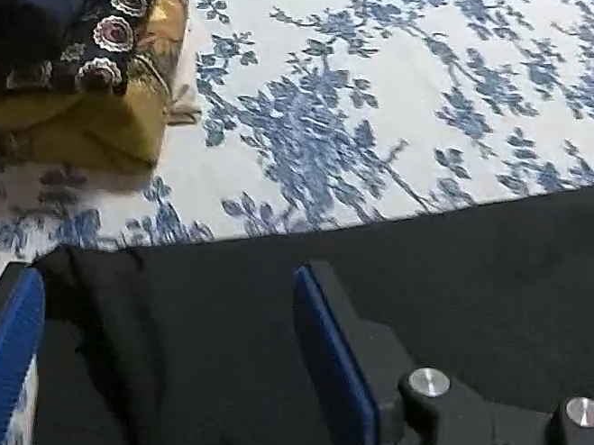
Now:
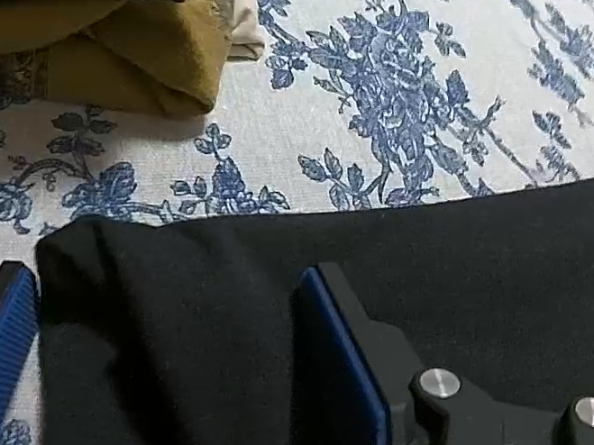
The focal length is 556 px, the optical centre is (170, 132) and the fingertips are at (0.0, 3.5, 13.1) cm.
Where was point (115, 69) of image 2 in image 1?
[84, 139]
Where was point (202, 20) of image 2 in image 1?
[143, 102]
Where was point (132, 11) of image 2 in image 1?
[92, 100]
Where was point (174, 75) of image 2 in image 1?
[126, 142]
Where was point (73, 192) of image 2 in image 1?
[56, 229]
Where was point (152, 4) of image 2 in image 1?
[104, 97]
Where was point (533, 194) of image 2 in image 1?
[425, 218]
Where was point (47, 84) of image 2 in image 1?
[35, 151]
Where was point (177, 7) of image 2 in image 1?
[121, 98]
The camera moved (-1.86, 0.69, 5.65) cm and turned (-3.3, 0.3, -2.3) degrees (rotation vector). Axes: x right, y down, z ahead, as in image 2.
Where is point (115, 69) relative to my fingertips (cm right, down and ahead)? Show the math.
Same point in image 1: (84, 139)
Lens distortion: small
Corrected for the turn = (84, 139) rotated by (3.3, -0.3, 2.3) degrees = (81, 103)
Disparity in x = 81 - 115 = -34 px
Pixels from centre = 81 - 170 = -89 px
Depth = (focal length × move right - pixels from centre × move ahead) / disparity = (556 × (-1.86) - (-89) × 5.65) / (-34) = (-1034.16 - (-502.85)) / (-34) = -531.31 / (-34) = 15.6 cm
Right of the camera = (x - centre x) × depth / focal length = (115 - 170) × 15.6 / 556 = -1.5 cm
Down from the camera = (y - centre y) × depth / focal length = (69 - 132) × 15.6 / 556 = -1.8 cm
Offset = (right, down, depth) - fingertips = (-1.5, -1.8, 15.6) - (0.0, 3.5, 13.1) = (-1.5, -5.3, 2.5) cm
Would the fingertips close on that exact spot? no
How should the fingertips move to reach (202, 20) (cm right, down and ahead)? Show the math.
Same point in image 1: (143, 102)
Lens distortion: small
Corrected for the turn = (143, 102) rotated by (3.3, -0.3, 2.3) degrees = (142, 69)
Disparity in x = 142 - 202 = -60 px
Pixels from centre = 142 - 170 = -28 px
Depth = (focal length × move right - pixels from centre × move ahead) / disparity = (556 × (-1.86) - (-28) × 5.65) / (-60) = (-1034.16 - (-158.2)) / (-60) = -875.96 / (-60) = 14.6 cm
Right of the camera = (x - centre x) × depth / focal length = (202 - 170) × 14.6 / 556 = 0.8 cm
Down from the camera = (y - centre y) × depth / focal length = (20 - 132) × 14.6 / 556 = -2.9 cm
Offset = (right, down, depth) - fingertips = (0.8, -2.9, 14.6) - (0.0, 3.5, 13.1) = (0.8, -6.4, 1.5) cm
Would the fingertips close on that exact spot? no
